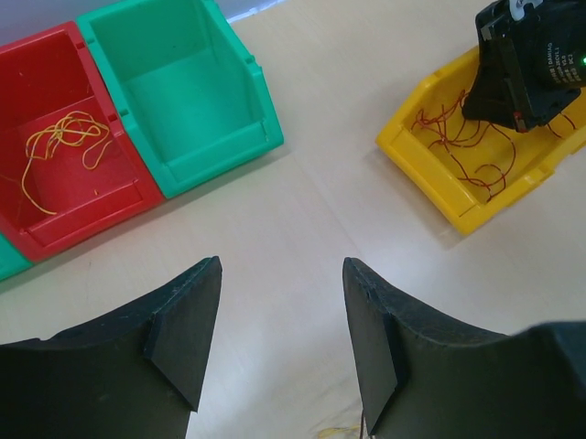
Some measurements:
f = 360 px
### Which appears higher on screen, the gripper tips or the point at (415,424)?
The gripper tips.

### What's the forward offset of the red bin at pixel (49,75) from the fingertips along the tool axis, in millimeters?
247

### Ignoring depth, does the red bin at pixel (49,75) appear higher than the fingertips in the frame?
Yes.

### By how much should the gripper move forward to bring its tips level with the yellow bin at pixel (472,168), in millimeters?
181

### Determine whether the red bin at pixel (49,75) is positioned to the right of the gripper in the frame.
No.

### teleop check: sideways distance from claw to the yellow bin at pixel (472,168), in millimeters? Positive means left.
-181

